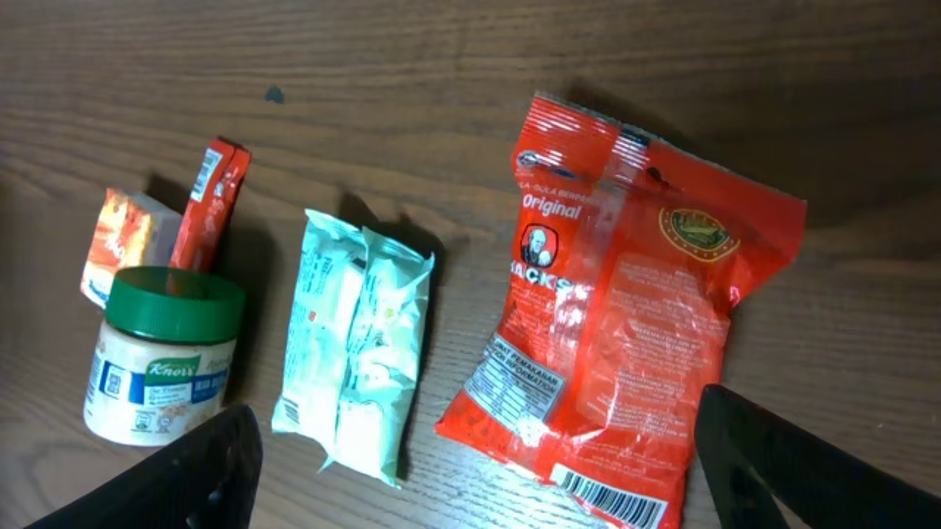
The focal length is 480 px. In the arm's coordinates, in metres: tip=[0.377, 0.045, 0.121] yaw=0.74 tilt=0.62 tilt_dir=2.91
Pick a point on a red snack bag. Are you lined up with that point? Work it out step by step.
Red snack bag: at (655, 235)
Where the gripper would land if lowered vertically: (559, 369)
Error right in the picture ≈ 0.036 m
Error up in the picture ≈ 0.050 m
Picture right, in the arm's axes = (cos(yaw), sin(yaw)) = (cos(0.74), sin(0.74)) = (0.738, 0.674)
Picture up, in the arm's axes = (-sin(yaw), cos(yaw)) = (-0.674, 0.738)
Move = error right × picture right + error up × picture up = 0.036 × (0.738, 0.674) + 0.050 × (-0.674, 0.738) = (-0.007, 0.061) m
Target = tip + move = (0.377, 0.045) + (-0.007, 0.061) = (0.370, 0.106) m
Length of the move = √((-0.007)² + 0.061²) = 0.061 m
Lined up (within 0.02 m)? 0.061 ≥ 0.02, so no
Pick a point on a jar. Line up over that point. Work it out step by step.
Jar: at (165, 347)
Where the gripper would land if lowered vertically: (559, 369)
Error right in the picture ≈ -0.195 m
Error up in the picture ≈ 0.001 m
Picture right, in the arm's axes = (cos(yaw), sin(yaw)) = (cos(0.74), sin(0.74)) = (0.738, 0.674)
Picture up, in the arm's axes = (-sin(yaw), cos(yaw)) = (-0.674, 0.738)
Move = error right × picture right + error up × picture up = -0.195 × (0.738, 0.674) + 0.001 × (-0.674, 0.738) = (-0.145, -0.131) m
Target = tip + move = (0.377, 0.045) + (-0.145, -0.131) = (0.232, -0.086) m
Length of the move = √((-0.145)² + (-0.131)²) = 0.195 m
Lined up to begin with (within 0.02 m)? 0.195 ≥ 0.02, so no
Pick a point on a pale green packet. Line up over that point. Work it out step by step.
Pale green packet: at (355, 346)
Where the gripper would land if lowered vertically: (559, 369)
Error right in the picture ≈ -0.104 m
Error up in the picture ≈ 0.004 m
Picture right, in the arm's axes = (cos(yaw), sin(yaw)) = (cos(0.74), sin(0.74)) = (0.738, 0.674)
Picture up, in the arm's axes = (-sin(yaw), cos(yaw)) = (-0.674, 0.738)
Move = error right × picture right + error up × picture up = -0.104 × (0.738, 0.674) + 0.004 × (-0.674, 0.738) = (-0.079, -0.067) m
Target = tip + move = (0.377, 0.045) + (-0.079, -0.067) = (0.298, -0.022) m
Length of the move = √((-0.079)² + (-0.067)²) = 0.104 m
Lined up to begin with (within 0.02 m)? 0.104 ≥ 0.02, so no
